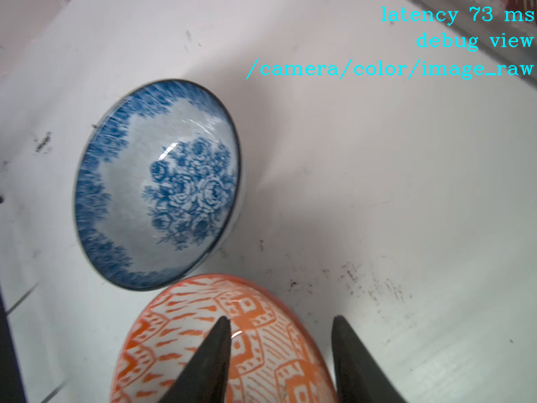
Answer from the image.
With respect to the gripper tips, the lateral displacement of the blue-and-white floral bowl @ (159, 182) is 9.6 cm to the left.
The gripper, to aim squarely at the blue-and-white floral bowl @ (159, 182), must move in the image up.
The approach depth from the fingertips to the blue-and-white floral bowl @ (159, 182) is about 10.6 cm.
